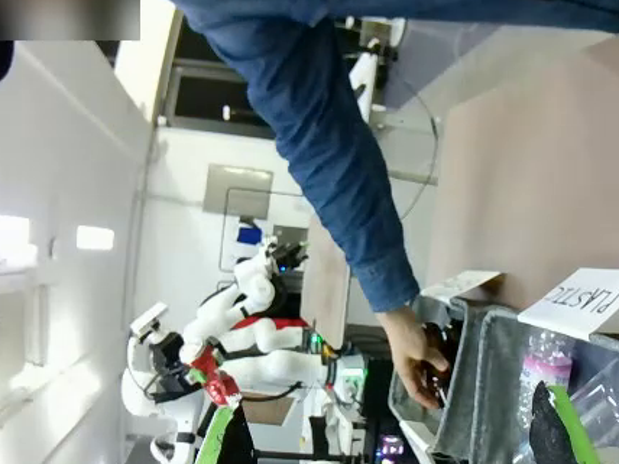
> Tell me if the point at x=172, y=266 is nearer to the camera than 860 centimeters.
yes
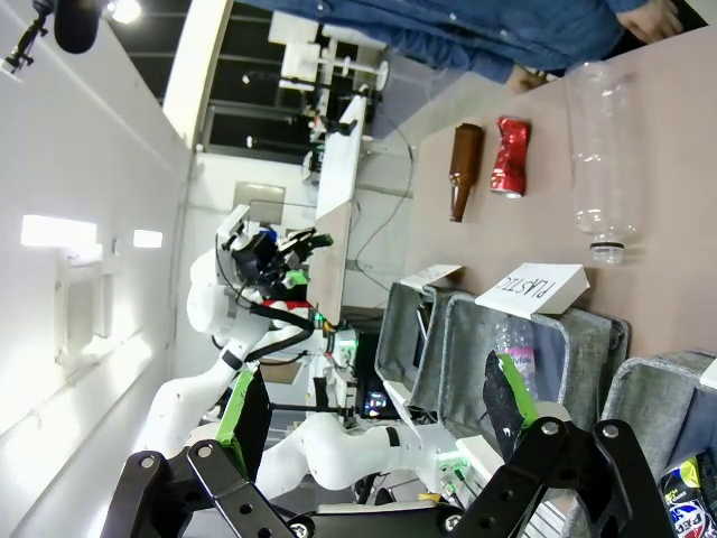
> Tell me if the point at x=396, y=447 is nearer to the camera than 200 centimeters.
yes
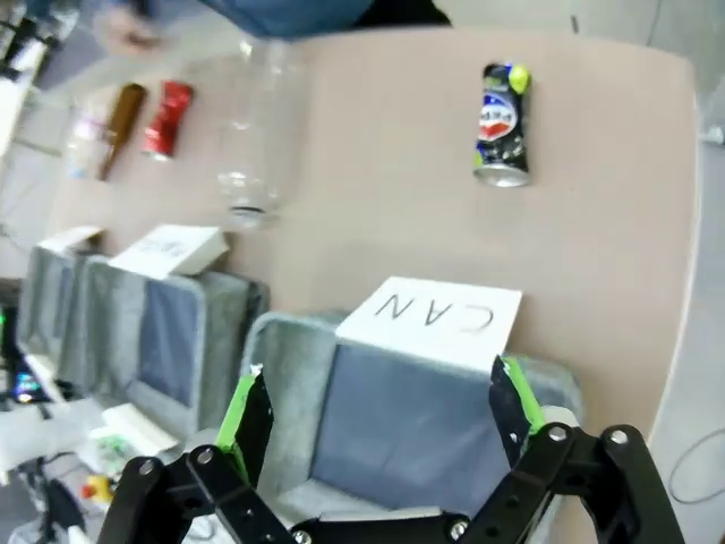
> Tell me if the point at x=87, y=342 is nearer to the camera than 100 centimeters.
yes
